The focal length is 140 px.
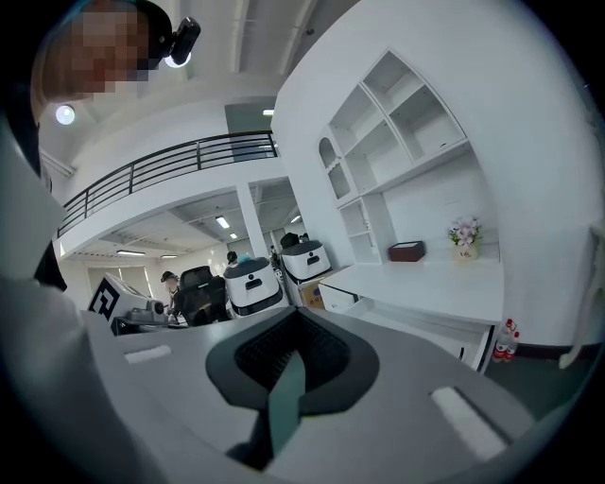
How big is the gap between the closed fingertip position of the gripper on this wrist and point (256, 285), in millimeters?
1342

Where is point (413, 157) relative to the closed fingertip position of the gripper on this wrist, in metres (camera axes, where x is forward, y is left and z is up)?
(0.424, -0.554, 0.449)

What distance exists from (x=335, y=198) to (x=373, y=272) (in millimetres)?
653

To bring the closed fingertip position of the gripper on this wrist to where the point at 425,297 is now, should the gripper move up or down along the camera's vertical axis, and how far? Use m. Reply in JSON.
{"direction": "down", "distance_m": 0.158}

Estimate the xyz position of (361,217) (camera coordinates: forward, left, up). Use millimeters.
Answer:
(1223, -546, 189)

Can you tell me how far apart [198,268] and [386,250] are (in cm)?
152.1

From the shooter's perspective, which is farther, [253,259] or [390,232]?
[253,259]

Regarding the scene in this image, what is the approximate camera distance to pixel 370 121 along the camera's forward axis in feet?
2.735

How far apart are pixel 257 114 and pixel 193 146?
8.246 feet

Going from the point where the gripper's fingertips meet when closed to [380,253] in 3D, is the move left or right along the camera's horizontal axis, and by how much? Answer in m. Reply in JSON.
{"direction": "right", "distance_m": 0.552}

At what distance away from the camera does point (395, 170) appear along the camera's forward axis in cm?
82.0

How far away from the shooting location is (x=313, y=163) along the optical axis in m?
1.686

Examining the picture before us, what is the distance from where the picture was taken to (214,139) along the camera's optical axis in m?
2.272

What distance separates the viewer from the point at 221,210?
3.308 meters

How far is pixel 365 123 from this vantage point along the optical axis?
87.3 cm

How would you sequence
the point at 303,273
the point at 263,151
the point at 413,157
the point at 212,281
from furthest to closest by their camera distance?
the point at 263,151, the point at 303,273, the point at 212,281, the point at 413,157

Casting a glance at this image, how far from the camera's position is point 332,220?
5.518ft

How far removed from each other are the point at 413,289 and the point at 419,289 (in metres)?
0.024

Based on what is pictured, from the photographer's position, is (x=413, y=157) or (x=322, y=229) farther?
(x=322, y=229)

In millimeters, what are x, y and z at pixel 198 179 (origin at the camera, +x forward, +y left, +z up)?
(1958, 1680, 984)

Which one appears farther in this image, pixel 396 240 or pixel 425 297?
pixel 396 240

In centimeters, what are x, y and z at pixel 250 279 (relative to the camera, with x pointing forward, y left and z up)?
(130.3, 48.1, -39.0)

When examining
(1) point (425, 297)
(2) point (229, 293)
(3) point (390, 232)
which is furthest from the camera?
(2) point (229, 293)

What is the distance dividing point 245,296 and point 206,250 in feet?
17.485

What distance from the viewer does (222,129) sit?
2411mm

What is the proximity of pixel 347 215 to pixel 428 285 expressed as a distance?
827mm

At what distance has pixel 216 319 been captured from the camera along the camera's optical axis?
1136mm
